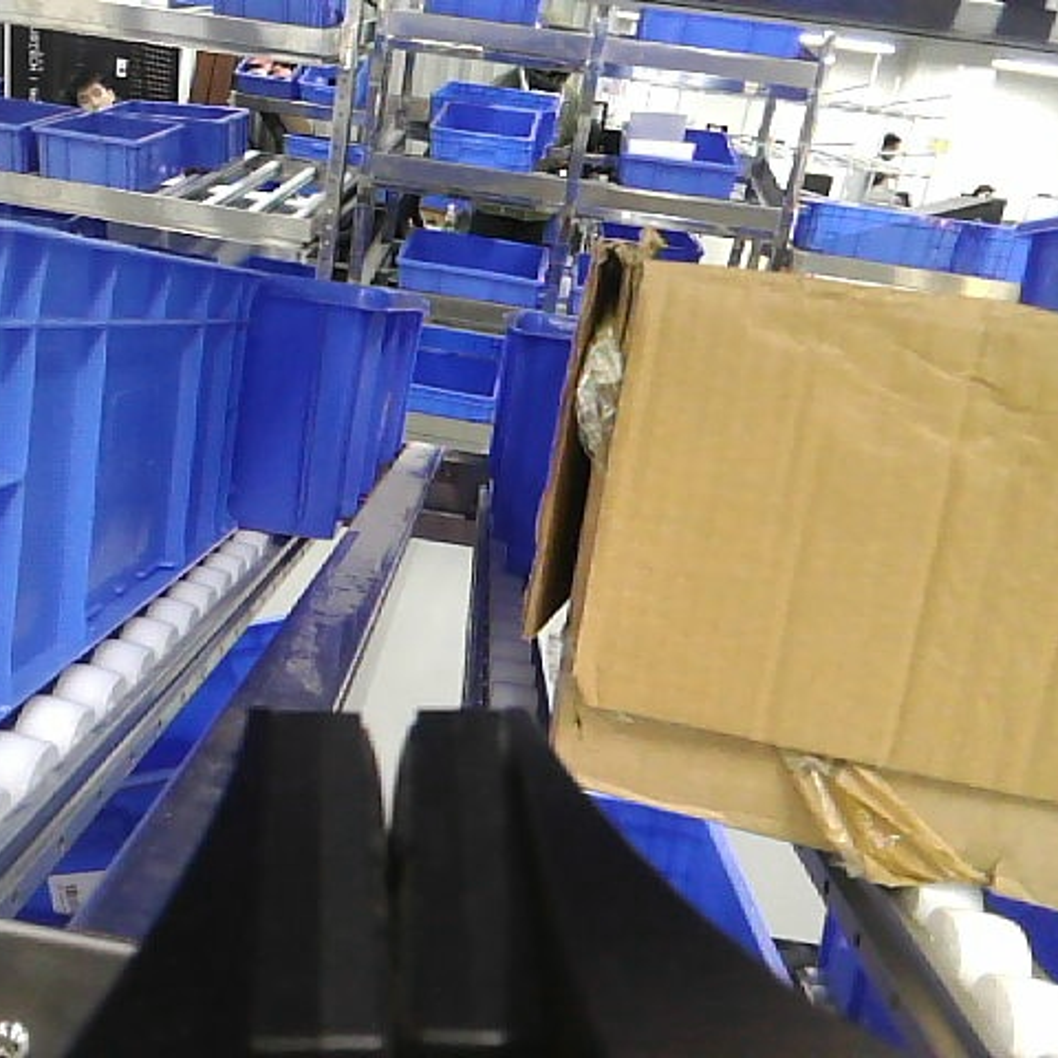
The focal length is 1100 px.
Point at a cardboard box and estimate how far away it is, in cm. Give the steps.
Pixel: (832, 583)
Edge pixels: (799, 840), (872, 289)
Apparent span = √((872 - 799)² + (840 - 289)²) = 556 px
Real span ≈ 18.8 cm
Depth = focal length × real span / apparent span = 1100 × 18.8 / 556 = 37.2 cm
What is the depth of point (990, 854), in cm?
37.0
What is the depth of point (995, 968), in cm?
33.7
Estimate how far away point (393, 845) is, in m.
0.090
